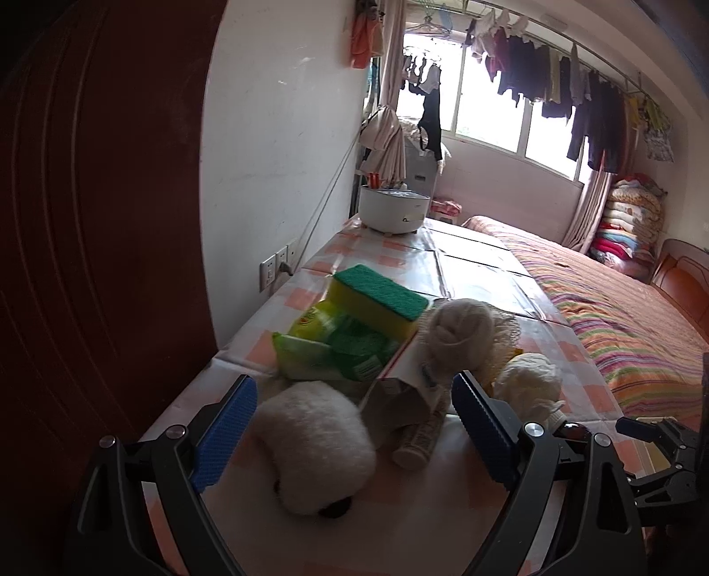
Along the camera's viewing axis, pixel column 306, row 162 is 32.8 in out.
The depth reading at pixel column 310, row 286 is 16.4 in.
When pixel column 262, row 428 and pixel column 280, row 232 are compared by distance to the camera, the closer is pixel column 262, row 428.
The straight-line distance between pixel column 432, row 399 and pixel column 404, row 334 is 2.6 in.
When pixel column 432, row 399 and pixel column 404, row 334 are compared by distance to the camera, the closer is pixel column 432, row 399.
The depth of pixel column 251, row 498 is 5.6 in.
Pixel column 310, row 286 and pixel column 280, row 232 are 17.6 in apart.
